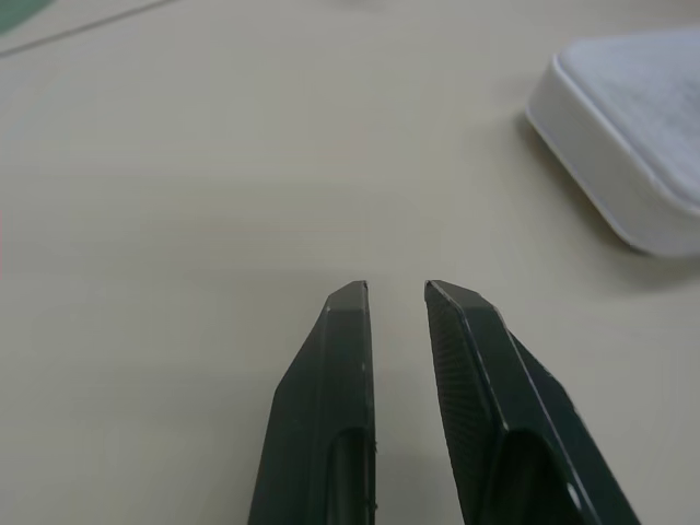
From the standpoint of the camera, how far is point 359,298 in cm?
8.2

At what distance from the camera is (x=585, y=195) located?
0.516 ft

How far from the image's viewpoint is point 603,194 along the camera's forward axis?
141 millimetres

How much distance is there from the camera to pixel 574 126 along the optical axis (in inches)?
5.68

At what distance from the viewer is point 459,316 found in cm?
7.3

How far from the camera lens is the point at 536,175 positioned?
161 mm

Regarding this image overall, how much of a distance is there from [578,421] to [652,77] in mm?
139

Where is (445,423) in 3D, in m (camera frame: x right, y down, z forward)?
(0.017, 0.029, 0.078)

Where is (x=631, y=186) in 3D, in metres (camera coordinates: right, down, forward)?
(0.086, -0.024, 0.131)

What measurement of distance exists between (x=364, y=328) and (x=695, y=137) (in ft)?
0.42

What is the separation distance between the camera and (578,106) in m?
0.14

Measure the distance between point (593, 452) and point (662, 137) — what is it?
0.374 feet

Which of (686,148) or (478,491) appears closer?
(478,491)

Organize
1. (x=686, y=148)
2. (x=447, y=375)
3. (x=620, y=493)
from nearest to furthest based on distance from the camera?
(x=620, y=493), (x=447, y=375), (x=686, y=148)

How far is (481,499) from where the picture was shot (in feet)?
0.21

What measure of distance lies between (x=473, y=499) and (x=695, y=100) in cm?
15.0

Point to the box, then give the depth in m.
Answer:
[645,142], 0.126 m

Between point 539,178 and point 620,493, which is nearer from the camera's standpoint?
point 620,493
